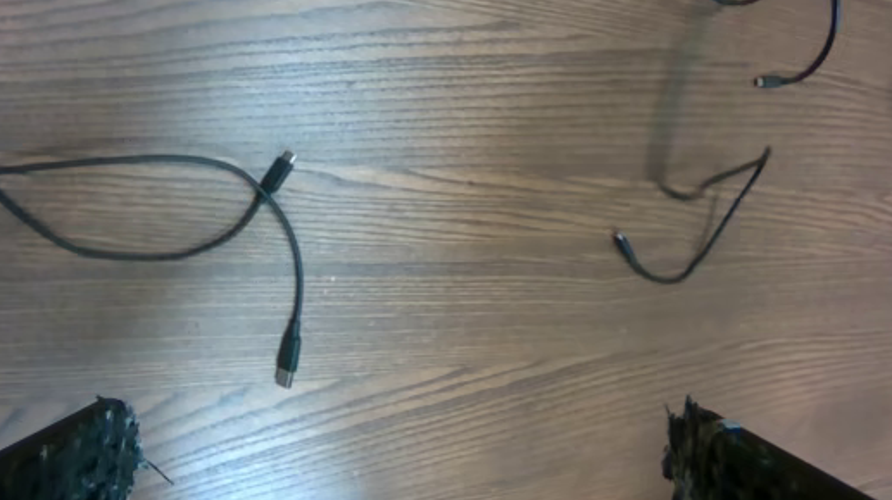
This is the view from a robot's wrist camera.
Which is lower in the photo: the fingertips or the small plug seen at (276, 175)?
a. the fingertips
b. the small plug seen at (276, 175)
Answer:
a
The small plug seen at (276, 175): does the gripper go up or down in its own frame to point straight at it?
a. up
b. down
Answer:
b
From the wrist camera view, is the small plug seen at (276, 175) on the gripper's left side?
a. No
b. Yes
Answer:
b
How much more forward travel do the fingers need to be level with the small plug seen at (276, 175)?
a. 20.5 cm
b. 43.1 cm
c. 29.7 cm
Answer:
c
